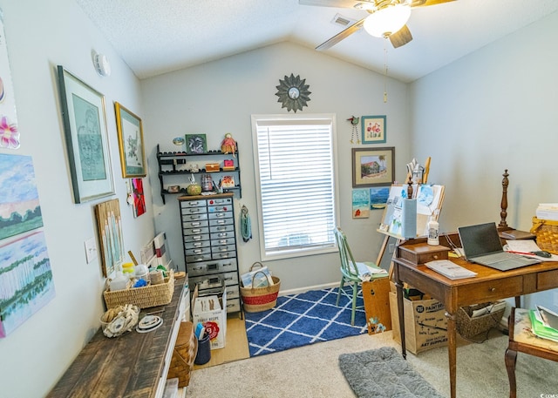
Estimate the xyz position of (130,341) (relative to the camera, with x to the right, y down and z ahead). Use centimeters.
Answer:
(-69, 67, 121)

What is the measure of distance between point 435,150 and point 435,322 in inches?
72.6

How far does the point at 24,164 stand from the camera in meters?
0.91

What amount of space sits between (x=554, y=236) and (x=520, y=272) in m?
0.49

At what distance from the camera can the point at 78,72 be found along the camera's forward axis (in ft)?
4.53

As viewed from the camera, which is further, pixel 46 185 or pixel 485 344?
pixel 485 344

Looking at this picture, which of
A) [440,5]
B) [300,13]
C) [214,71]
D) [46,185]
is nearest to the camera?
[46,185]

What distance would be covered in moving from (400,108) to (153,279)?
3.28 meters

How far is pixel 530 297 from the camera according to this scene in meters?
2.10

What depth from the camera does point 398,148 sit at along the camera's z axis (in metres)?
3.31

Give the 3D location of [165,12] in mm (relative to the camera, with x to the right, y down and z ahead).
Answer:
(-737, -1209, 1686)

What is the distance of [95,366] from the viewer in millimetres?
1072

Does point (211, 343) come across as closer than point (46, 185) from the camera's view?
No

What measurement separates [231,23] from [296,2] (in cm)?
54

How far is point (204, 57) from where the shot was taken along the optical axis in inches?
103

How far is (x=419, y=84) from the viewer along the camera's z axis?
3059 mm

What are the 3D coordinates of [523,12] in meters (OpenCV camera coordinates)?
(1.71, -1.31, 1.82)

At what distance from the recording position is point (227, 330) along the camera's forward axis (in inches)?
99.9

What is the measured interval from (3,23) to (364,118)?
305 centimetres

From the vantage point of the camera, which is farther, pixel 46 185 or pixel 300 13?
pixel 300 13

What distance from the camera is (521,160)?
2064 millimetres

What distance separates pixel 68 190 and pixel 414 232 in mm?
2173

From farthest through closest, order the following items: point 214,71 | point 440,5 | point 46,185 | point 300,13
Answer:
1. point 214,71
2. point 300,13
3. point 440,5
4. point 46,185
